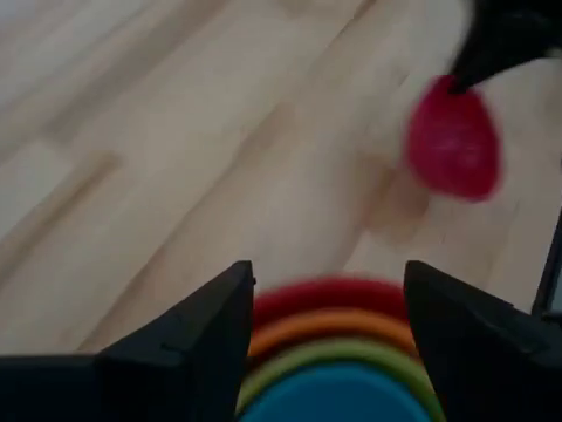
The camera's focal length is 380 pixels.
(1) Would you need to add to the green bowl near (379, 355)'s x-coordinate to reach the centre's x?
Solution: No.
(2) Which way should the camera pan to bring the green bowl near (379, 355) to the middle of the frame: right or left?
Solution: Right.
